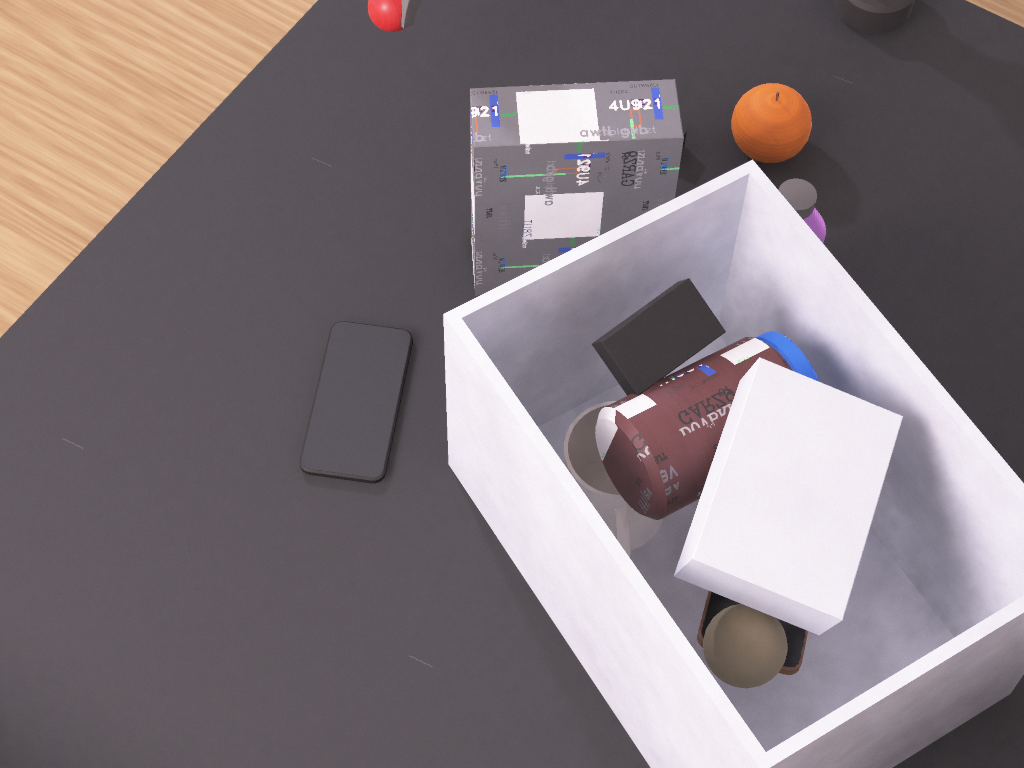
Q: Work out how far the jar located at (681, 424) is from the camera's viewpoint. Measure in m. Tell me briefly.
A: 1.27 m from the camera.
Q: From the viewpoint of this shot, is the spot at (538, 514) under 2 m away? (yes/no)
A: yes
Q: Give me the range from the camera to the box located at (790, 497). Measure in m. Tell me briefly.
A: Estimated at 1.21 m.
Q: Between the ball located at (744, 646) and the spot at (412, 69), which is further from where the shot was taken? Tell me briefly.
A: The spot at (412, 69).
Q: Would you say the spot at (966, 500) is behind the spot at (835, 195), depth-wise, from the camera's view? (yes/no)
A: no
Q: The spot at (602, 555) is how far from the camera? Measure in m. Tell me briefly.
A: I'd say 1.20 m.
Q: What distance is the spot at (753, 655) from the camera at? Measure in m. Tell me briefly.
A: Its depth is about 1.22 m.
